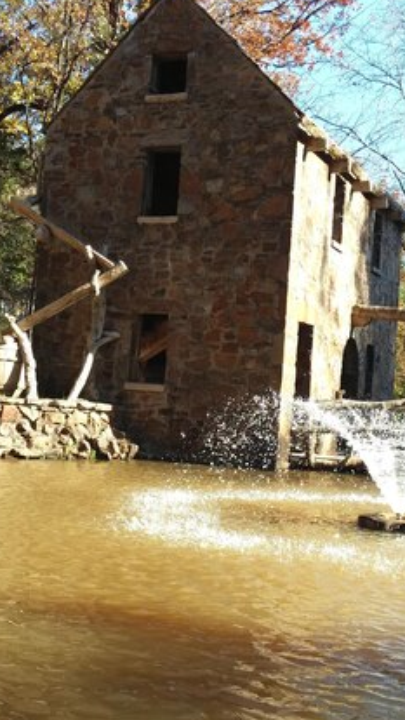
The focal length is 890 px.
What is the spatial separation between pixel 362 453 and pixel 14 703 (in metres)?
12.0

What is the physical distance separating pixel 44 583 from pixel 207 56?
12756mm

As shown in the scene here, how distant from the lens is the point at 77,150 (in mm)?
17282

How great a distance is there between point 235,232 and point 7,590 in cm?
1117

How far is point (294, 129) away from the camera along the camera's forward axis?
49.6 ft

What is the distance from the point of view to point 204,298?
51.8 ft

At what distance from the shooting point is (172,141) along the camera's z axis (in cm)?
1632

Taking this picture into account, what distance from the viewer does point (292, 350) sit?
50.4 feet

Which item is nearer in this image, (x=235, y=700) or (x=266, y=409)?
(x=235, y=700)

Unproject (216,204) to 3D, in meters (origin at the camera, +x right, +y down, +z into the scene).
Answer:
(0.25, -2.75, 15.79)

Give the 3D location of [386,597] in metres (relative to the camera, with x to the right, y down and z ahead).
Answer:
(1.16, 1.49, 5.59)

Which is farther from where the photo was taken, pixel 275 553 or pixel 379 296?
pixel 379 296

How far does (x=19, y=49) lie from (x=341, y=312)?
37.4ft

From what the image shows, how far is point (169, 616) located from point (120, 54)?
46.4 ft

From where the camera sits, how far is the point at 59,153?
17435mm

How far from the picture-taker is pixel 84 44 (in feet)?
73.7

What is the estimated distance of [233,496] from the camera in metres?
10.7

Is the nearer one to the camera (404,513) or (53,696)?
(53,696)

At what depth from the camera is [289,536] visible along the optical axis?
775cm

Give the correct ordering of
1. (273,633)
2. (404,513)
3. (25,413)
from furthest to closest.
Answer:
(25,413) → (404,513) → (273,633)

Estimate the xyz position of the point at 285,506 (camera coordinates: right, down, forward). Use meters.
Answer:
(0.93, 1.64, 9.95)

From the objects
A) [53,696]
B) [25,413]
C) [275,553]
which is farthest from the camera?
[25,413]

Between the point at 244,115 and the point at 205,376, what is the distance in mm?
4622
